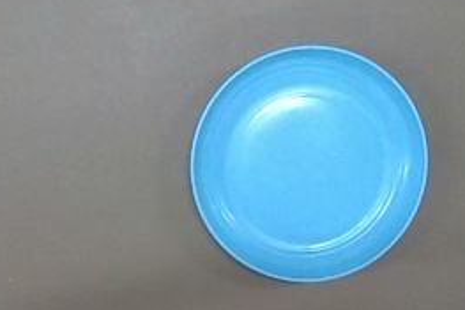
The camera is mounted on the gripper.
Input: width of the blue plate?
A: 19.6 centimeters
B: 31.4 centimeters
Output: A
Input: camera to the blue plate distance pls
A: 166.8 centimeters
B: 58.8 centimeters
C: 99.0 centimeters
Output: B
